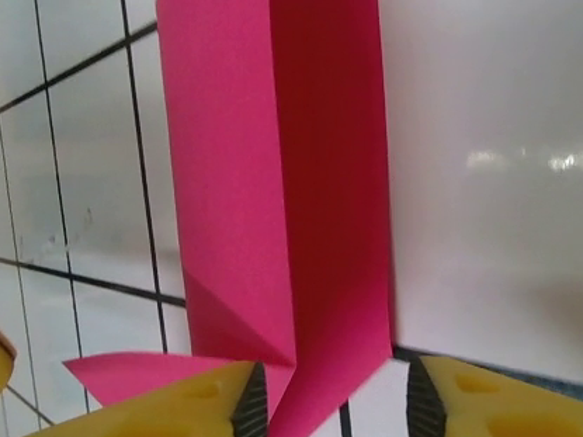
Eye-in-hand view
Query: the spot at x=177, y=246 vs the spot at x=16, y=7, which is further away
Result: the spot at x=16, y=7
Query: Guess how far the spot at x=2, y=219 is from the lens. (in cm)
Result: 39.3 centimeters
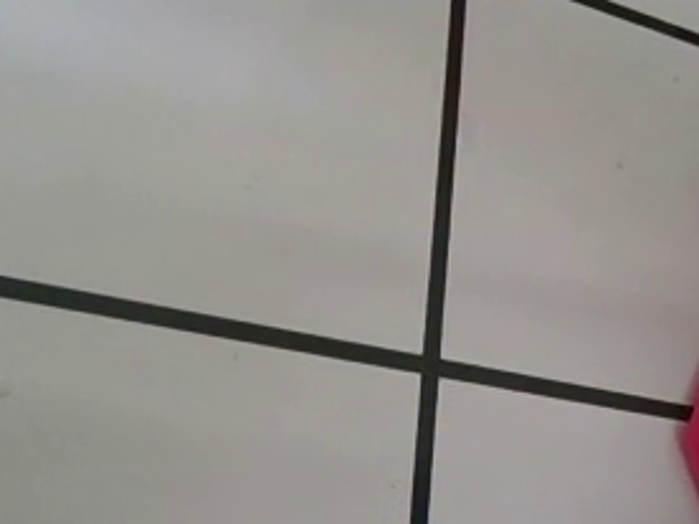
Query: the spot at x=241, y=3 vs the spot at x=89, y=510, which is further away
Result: the spot at x=241, y=3
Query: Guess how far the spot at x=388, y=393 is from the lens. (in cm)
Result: 20.0 centimeters
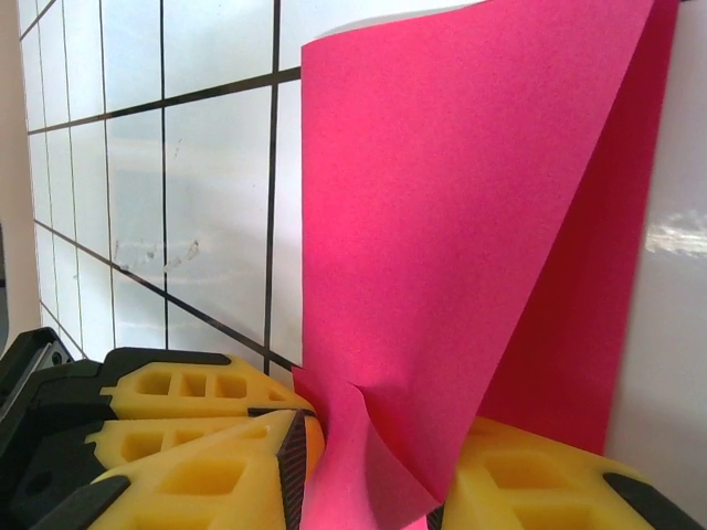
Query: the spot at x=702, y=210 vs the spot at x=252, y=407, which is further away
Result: the spot at x=252, y=407
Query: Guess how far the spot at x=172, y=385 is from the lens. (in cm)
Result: 14.0 centimeters
